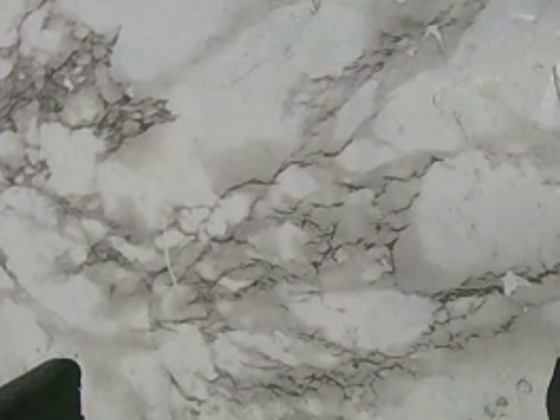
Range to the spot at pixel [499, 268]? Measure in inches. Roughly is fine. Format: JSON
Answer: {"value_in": 11}
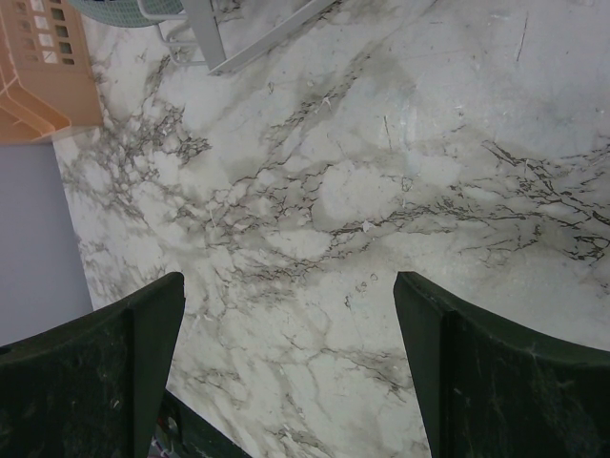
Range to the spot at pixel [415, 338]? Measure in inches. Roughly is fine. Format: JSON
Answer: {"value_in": 5}
